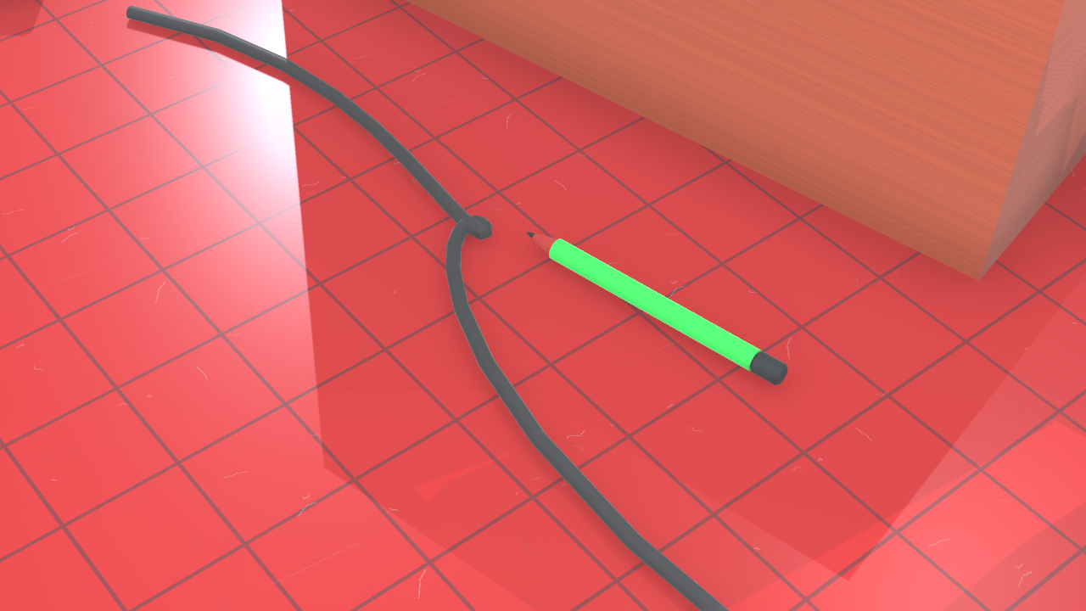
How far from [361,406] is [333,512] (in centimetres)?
5.0

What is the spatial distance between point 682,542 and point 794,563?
3.9 cm

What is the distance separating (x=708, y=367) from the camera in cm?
61.4

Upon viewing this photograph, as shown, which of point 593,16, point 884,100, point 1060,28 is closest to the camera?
point 1060,28

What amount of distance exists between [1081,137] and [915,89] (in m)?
0.112

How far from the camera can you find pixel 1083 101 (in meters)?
0.654

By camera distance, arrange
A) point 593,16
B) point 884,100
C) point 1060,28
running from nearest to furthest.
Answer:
point 1060,28 < point 884,100 < point 593,16

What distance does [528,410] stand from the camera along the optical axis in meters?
0.589

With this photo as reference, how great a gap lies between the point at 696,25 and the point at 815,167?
78 millimetres

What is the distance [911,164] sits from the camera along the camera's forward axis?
2.092ft

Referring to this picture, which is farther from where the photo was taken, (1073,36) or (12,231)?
(12,231)

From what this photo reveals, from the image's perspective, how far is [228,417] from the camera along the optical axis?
23.24 inches

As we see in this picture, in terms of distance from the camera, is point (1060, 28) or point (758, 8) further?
point (758, 8)

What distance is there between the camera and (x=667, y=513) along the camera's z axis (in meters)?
0.564

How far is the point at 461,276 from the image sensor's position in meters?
0.638

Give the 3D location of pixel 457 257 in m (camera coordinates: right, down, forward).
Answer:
(-0.035, -0.019, 0.645)

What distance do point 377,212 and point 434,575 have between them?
18.7cm

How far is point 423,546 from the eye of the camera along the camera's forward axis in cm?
55.2

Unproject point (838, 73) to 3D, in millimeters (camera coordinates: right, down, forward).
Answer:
(118, -93, 635)

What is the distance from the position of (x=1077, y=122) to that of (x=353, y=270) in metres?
0.308

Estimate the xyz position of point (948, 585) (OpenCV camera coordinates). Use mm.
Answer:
(139, 96, 545)

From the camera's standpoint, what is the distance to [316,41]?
2.477ft

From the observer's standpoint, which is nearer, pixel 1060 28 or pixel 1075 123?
pixel 1060 28
